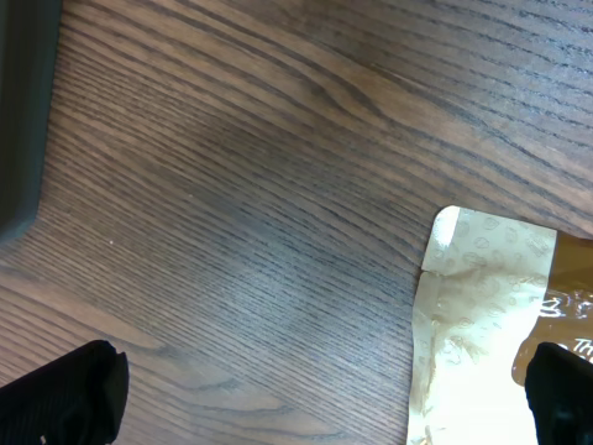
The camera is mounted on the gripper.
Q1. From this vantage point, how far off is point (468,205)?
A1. 151 millimeters.

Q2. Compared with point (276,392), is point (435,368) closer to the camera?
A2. Yes.

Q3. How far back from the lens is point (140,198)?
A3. 185 millimeters.

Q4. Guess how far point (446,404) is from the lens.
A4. 158 millimeters.

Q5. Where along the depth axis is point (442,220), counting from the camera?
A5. 154 millimeters.

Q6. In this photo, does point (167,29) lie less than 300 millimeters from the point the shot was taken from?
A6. Yes.

